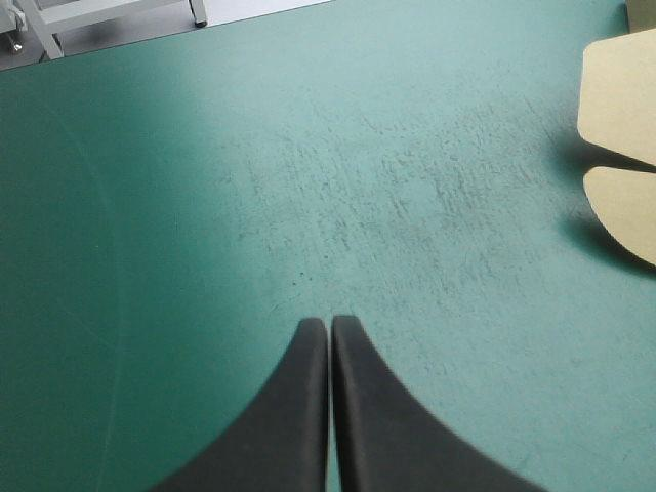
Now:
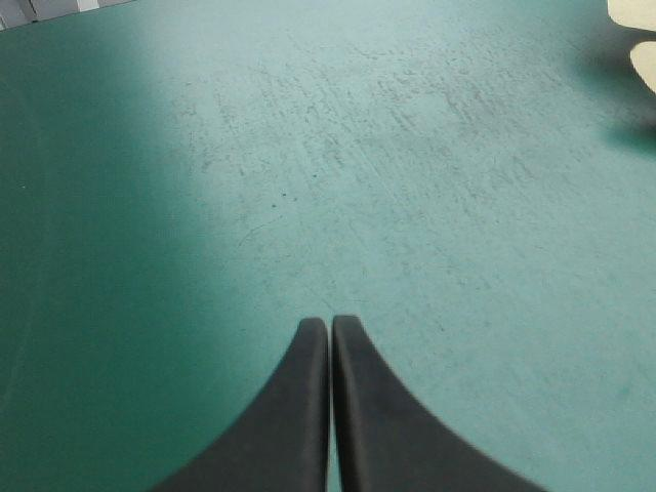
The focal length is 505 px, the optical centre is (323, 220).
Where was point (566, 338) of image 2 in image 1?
[492, 420]
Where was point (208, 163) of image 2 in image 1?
[242, 236]
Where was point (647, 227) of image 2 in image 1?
[567, 331]
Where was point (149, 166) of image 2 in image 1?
[195, 234]
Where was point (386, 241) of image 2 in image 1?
[376, 325]
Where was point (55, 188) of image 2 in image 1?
[123, 250]
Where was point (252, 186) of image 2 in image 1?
[277, 262]
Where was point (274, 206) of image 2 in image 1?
[294, 284]
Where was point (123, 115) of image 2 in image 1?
[171, 177]
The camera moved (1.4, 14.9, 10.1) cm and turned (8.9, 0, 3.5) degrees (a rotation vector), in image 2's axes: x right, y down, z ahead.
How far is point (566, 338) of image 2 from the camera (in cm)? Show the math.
In image 1: (492, 420)
Lens distortion: small
Without the rotation = (492, 420) rotated by (-8.9, 0, -3.5) degrees = (520, 505)
Parallax in y = 505 - 338 = 167 px
Pixels from centre = 505 - 220 = 285 px
Depth = (focal length * move down - pixels from centre * move ahead) / parallax = (505 * 14.9 - 285 * 10.1) / 167 = (7524.5 - 2878.5) / 167 = 4646 / 167 = 27.8 cm
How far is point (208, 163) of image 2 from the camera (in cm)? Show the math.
In image 1: (242, 236)
Lens distortion: small
Without the rotation = (242, 236) rotated by (-8.9, 0, -3.5) degrees = (244, 321)
Parallax in y = 321 - 163 = 158 px
Pixels from centre = 321 - 220 = 101 px
Depth = (focal length * move down - pixels from centre * move ahead) / parallax = (505 * 14.9 - 101 * 10.1) / 158 = (7524.5 - 1020.1) / 158 = 6504.4 / 158 = 41.2 cm
